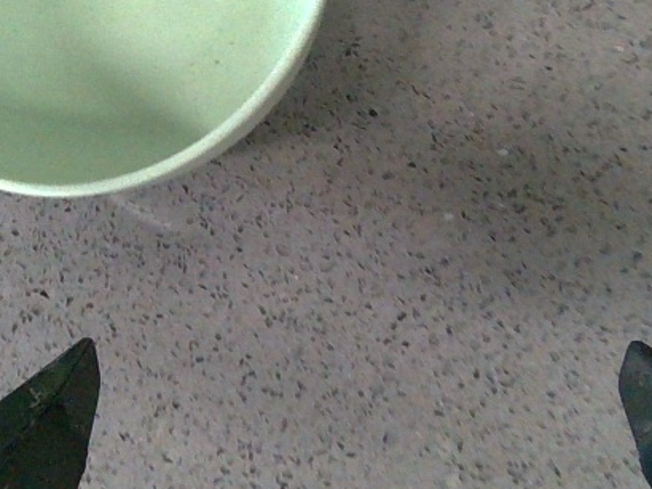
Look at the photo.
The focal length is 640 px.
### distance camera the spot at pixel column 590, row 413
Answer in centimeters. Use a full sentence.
The z-distance from the camera to the spot at pixel column 590, row 413 is 19.0 cm.

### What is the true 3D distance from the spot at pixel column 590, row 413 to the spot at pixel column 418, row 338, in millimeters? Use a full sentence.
Measured in 3D, the distance from the spot at pixel column 590, row 413 to the spot at pixel column 418, row 338 is 53 mm.

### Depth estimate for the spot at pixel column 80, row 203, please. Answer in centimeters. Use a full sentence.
The spot at pixel column 80, row 203 lies at roughly 21.1 cm from the camera.

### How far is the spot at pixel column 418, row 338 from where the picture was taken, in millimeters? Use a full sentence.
The spot at pixel column 418, row 338 is at a depth of 197 mm.

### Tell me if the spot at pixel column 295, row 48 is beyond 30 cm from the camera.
Nope.

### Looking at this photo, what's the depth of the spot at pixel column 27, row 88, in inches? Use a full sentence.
The spot at pixel column 27, row 88 lies at roughly 7.9 in from the camera.

